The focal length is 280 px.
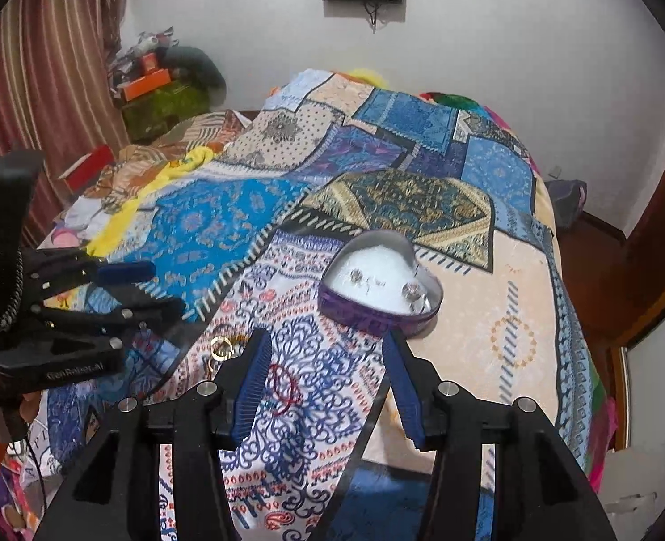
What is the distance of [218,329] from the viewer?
23.6 cm

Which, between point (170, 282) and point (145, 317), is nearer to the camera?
point (145, 317)

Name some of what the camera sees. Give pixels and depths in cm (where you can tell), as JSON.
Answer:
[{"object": "purple heart-shaped jewelry box", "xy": [380, 285], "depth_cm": 23.3}, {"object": "gold ring", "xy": [222, 347]}, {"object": "patchwork bedspread", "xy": [225, 223], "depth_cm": 33.4}, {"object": "thin red band", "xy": [288, 390]}]

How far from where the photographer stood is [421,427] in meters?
0.062

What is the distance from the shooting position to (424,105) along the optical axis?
2.167 ft

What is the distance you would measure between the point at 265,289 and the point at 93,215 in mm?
752

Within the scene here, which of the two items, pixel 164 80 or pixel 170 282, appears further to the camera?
pixel 164 80

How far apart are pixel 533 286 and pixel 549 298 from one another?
2.6cm

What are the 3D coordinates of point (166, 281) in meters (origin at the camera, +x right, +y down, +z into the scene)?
(-0.173, 0.012, 0.250)

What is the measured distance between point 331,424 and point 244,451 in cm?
6.4

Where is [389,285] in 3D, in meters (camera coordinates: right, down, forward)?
(0.050, 0.013, 0.235)

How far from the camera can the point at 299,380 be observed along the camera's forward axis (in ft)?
0.642

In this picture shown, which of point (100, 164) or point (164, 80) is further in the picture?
point (164, 80)

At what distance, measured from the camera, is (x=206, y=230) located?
0.326m

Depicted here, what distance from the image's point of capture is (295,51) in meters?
1.168

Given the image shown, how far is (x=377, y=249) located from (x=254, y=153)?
17.03 inches

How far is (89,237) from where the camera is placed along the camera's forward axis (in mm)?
530

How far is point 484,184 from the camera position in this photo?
21.42 inches
